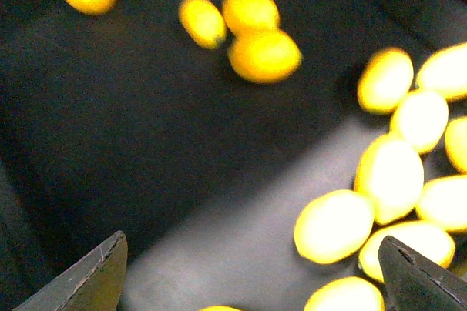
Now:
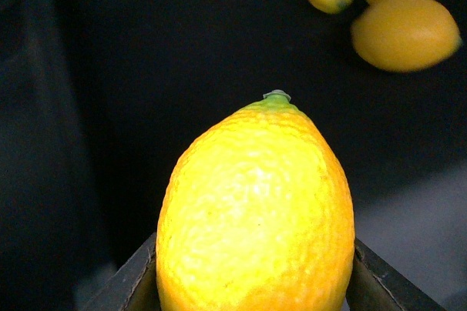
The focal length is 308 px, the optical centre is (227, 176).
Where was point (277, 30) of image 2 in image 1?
[173, 66]
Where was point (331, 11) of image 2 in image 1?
[213, 47]
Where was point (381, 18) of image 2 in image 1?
[245, 47]
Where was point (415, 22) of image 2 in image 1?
[268, 47]
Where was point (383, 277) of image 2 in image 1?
on the gripper
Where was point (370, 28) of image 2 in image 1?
[240, 54]
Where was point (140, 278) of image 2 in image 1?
on the gripper
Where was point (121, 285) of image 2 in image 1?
on the gripper
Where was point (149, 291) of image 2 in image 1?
on the gripper
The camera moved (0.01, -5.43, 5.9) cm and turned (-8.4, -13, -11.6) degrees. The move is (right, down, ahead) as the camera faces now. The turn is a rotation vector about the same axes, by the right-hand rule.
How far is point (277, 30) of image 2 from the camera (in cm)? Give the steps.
In image 1: (173, 66)
Lens distortion: small
Without the rotation = (173, 66) rotated by (8.4, 13, 11.6) degrees = (271, 11)
Parallax in y = 11 − 30 = -19 px
Pixels from centre = 11 − 176 = -165 px
Depth = (focal length × move down − pixels from centre × move ahead) ÷ parallax = (308 × (-5.43) − (-165) × 5.9) ÷ (-19) = (-1672.44 − (-973.5)) ÷ (-19) = -698.94 ÷ (-19) = 36.8 cm
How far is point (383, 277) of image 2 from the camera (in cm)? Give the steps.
In image 1: it moves with the camera, so can't triangulate
Depth ≈ 7.4 cm
